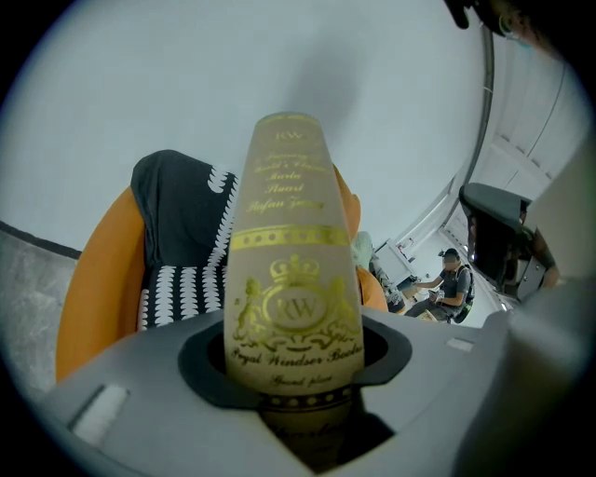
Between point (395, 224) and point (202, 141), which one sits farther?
point (395, 224)

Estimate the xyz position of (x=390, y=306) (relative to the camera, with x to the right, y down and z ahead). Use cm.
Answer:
(75.8, 57.2, 94.8)

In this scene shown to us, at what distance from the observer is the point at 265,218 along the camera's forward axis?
0.225 feet

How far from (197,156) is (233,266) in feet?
1.23

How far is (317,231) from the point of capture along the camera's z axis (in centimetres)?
6.8

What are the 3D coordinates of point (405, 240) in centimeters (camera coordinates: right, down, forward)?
(134.0, 5.2, 148.7)

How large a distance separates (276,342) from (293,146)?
11.2cm

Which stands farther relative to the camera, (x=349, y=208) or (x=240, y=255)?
(x=349, y=208)

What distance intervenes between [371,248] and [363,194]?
32.9cm

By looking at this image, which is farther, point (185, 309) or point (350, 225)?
point (350, 225)

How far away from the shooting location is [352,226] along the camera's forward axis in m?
0.51

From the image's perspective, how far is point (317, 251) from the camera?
6.5 cm

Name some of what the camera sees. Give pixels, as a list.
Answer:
- person (452,284)

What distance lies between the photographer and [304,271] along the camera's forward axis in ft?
0.20

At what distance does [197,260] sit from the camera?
38.1cm

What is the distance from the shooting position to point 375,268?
1098mm

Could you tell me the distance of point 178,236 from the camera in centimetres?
30.7

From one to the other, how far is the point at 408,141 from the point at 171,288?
3.640 feet
